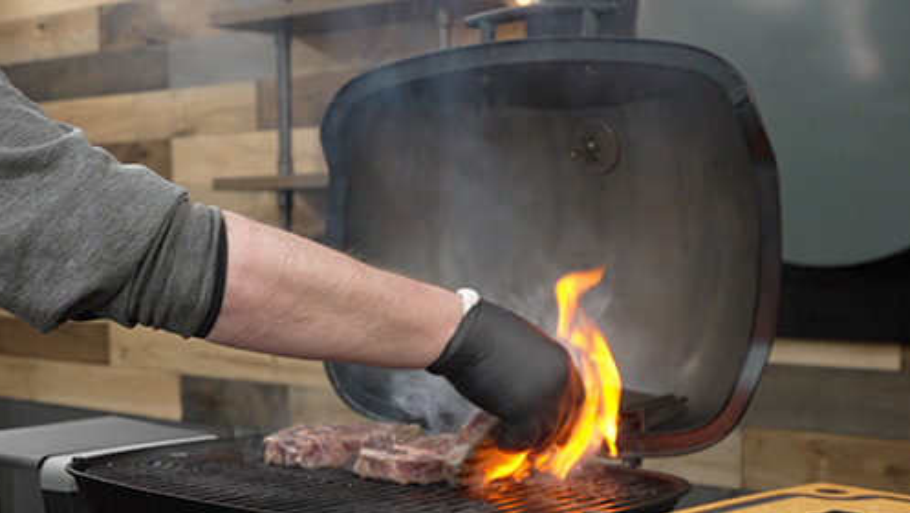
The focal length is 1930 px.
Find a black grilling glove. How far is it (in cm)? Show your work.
Location: (513, 376)
Opposite edges: (462, 317), (566, 431)
Size in pixels = √((566 − 462)² + (431 − 317)²) = 154 px
True size ≈ 16.8 cm
Depth = focal length × true size / size in pixels = 1930 × 16.8 / 154 = 210.5 cm
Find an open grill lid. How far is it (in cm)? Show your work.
Location: (570, 206)
Opposite edges: (328, 114), (775, 297)
Size in pixels = √((775 − 328)² + (297 − 114)²) = 483 px
True size ≈ 59.9 cm
Depth = focal length × true size / size in pixels = 1930 × 59.9 / 483 = 239.4 cm
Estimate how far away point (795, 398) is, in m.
2.907
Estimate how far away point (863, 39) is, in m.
2.575
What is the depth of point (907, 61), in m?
2.544
